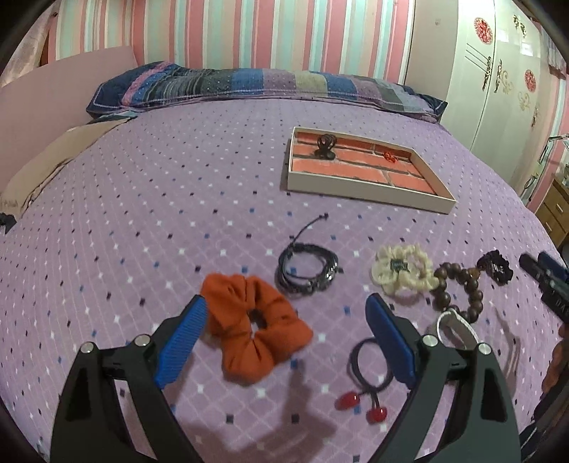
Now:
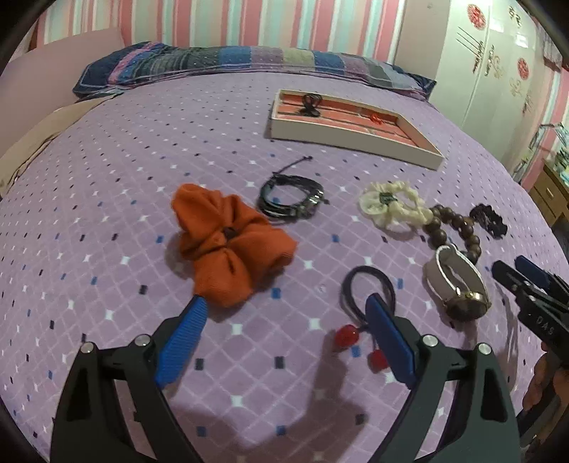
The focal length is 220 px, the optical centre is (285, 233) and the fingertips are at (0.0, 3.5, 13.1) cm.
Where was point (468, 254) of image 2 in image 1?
[469, 313]
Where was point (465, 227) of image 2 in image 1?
[471, 281]
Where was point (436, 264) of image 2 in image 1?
[436, 330]
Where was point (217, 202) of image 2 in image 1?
[242, 290]
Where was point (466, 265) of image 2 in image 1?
[465, 328]
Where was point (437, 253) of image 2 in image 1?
[439, 320]
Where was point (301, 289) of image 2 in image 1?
[315, 360]
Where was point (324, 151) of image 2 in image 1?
[339, 205]
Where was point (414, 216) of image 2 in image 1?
[421, 285]
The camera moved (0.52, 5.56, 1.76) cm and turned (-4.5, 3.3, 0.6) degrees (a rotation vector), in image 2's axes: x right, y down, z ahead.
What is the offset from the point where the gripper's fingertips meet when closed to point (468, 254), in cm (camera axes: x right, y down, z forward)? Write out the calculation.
Match in image 1: (469, 313)
Lens distortion: too large to triangulate
Depth by eye ≈ 18.3 cm
Right of the camera ≈ 20.8 cm
Down from the camera ≈ 2.4 cm
Offset = (right, down, depth) - fingertips = (20.8, 2.4, 18.3) - (0.0, 3.5, 13.1) = (20.8, -1.1, 5.2) cm
Would the fingertips close on that exact spot? no
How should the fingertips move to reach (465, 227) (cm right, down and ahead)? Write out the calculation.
Match in image 1: (471, 281)
Lens distortion: too large to triangulate
Depth by eye ≈ 21.8 cm
Right of the camera ≈ 23.9 cm
Down from the camera ≈ -0.9 cm
Offset = (right, down, depth) - fingertips = (23.9, -0.9, 21.8) - (0.0, 3.5, 13.1) = (23.9, -4.4, 8.7) cm
Would the fingertips close on that exact spot? no
